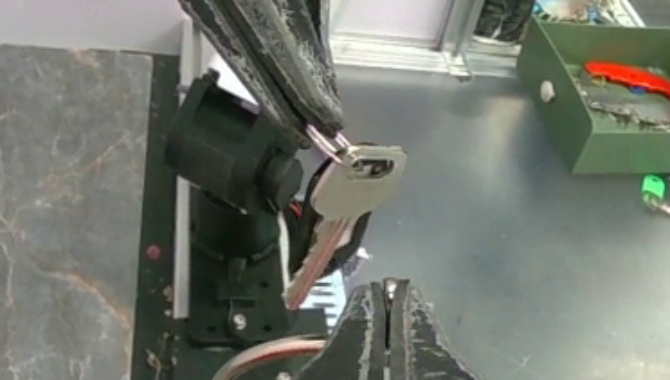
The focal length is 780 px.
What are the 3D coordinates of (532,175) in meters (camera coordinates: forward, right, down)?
(0.752, 0.195, -0.014)

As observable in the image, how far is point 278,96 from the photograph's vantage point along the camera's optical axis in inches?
6.71

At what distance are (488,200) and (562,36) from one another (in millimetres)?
253

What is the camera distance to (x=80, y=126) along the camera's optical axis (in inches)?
27.48

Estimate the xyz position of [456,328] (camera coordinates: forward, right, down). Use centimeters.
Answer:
(60.5, 9.7, 10.9)

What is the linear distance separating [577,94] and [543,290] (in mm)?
216

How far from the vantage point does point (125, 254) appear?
1.987 feet

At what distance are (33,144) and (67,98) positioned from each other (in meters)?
0.068

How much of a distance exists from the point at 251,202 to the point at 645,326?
1.162 feet

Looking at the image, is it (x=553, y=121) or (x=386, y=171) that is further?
(x=553, y=121)

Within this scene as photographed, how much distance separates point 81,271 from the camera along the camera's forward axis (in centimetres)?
58.8

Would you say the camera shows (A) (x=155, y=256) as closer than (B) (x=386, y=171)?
No

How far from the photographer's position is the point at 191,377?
0.539 m

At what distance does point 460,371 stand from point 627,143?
2.295ft

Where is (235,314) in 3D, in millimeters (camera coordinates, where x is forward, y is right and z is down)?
(574, -71, 91)

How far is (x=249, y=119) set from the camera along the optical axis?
0.516 metres

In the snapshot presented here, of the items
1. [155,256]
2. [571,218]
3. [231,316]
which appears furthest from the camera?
[571,218]

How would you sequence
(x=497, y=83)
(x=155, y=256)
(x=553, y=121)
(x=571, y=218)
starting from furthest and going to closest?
(x=497, y=83), (x=553, y=121), (x=571, y=218), (x=155, y=256)

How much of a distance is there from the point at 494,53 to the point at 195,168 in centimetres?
47.6

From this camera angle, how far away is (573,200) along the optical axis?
0.736 m

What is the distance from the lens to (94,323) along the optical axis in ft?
1.830

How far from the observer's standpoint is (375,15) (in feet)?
2.771

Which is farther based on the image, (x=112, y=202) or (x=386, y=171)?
(x=112, y=202)
